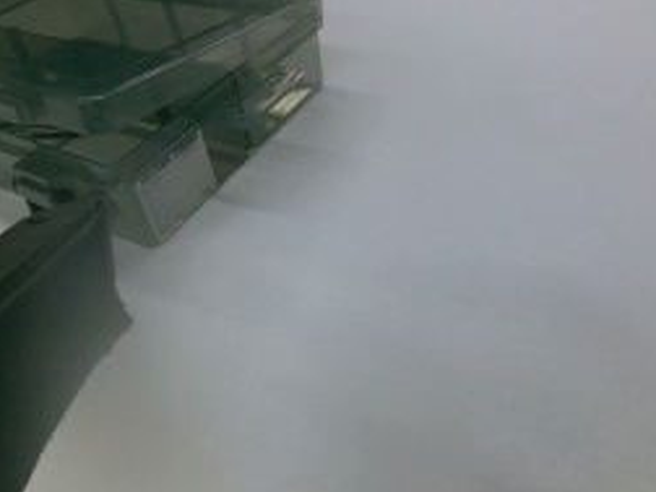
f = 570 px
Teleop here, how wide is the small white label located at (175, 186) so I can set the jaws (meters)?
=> ~0.033m
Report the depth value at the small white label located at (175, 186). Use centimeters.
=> ~20.6cm
